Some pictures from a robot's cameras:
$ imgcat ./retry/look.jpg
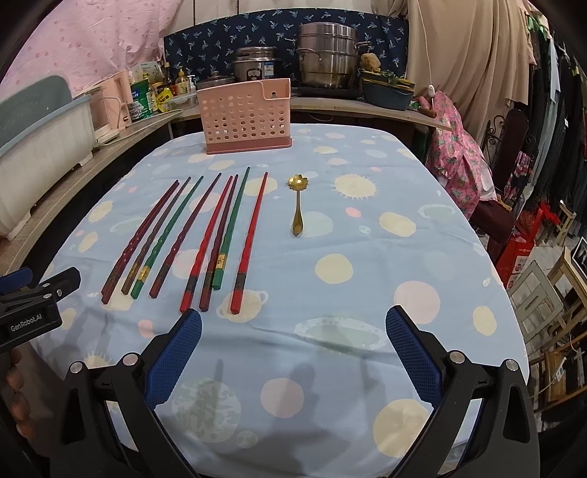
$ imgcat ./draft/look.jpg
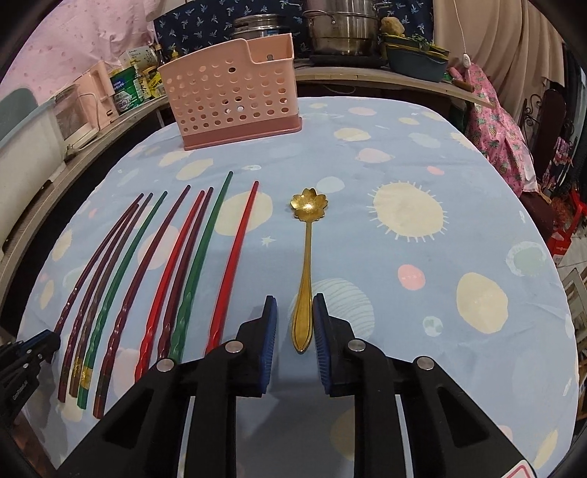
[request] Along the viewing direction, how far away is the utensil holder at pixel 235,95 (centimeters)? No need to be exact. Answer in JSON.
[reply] {"result_cm": 24}
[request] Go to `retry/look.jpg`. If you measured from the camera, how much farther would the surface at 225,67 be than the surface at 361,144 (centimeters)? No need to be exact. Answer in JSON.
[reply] {"result_cm": 55}
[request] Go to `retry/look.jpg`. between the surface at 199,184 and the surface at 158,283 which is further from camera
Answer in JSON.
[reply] {"result": "surface at 199,184"}
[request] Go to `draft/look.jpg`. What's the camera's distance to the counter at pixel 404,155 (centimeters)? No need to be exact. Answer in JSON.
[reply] {"result_cm": 22}
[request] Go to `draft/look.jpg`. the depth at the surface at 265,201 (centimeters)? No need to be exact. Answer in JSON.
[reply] {"result_cm": 19}
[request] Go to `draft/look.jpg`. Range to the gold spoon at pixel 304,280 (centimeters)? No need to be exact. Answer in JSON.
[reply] {"result_cm": 14}
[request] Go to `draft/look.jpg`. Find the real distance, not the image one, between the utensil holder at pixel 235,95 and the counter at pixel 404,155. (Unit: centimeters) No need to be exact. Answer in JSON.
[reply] {"result_cm": 22}
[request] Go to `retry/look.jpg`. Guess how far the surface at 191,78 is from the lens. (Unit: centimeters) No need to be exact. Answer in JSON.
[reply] {"result_cm": 98}
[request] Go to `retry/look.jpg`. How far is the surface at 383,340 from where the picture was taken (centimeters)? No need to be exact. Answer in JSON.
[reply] {"result_cm": 16}
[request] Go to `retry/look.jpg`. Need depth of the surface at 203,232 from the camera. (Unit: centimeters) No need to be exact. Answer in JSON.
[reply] {"result_cm": 25}
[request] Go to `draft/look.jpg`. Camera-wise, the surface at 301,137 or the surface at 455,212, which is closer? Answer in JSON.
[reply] {"result": "surface at 455,212"}
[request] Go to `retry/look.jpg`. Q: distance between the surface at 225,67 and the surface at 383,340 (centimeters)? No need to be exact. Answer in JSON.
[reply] {"result_cm": 149}
